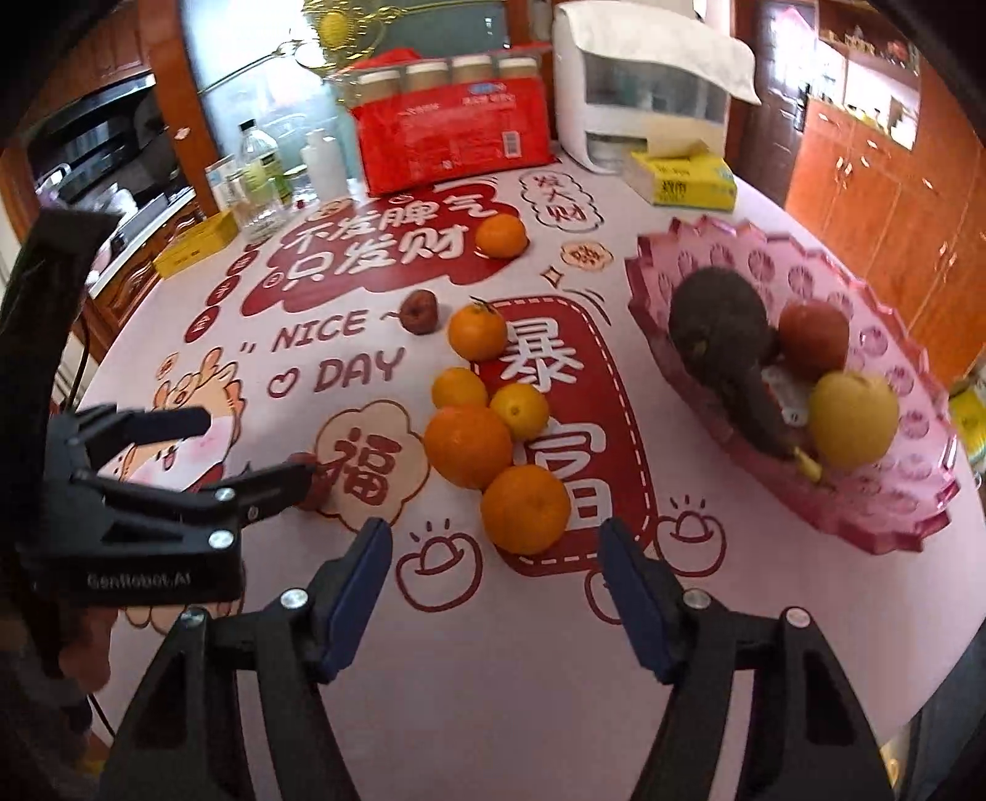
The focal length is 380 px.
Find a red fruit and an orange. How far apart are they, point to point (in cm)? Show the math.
Red fruit: at (813, 332), depth ≈ 18.0 cm
Orange: at (525, 507), depth ≈ 15.8 cm
Difference in the image plane ≈ 22.3 cm
Depth difference = 18.0 - 15.8 = 2.2 cm
Distance = sqrt(difference in the image plane^2 + depth difference^2) = sqrt(22.3^2 + 2.2^2) = 22.4 cm
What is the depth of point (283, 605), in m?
0.069
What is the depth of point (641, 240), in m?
0.208
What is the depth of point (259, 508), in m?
0.114
